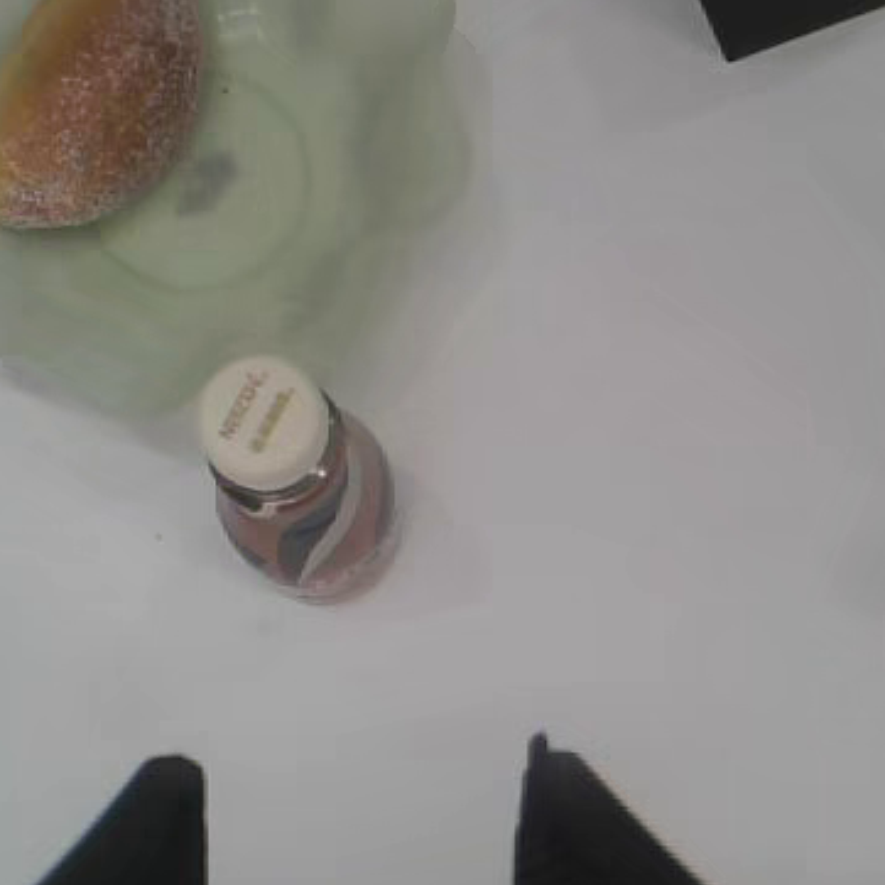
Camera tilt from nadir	14°
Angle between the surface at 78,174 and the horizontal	68°
